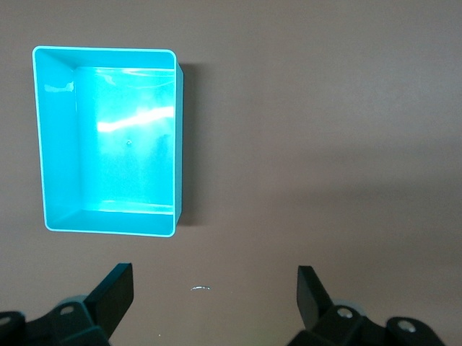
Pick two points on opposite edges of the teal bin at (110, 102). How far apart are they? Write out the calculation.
Actual span ≈ 32.4 cm
Edges: (105, 233), (108, 48)
Span in pixels = sqrt((108 - 105)^2 + (233 - 48)^2) = 185 px
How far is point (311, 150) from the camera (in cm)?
57.3
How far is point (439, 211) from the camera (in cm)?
58.7
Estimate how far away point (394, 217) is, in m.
0.592
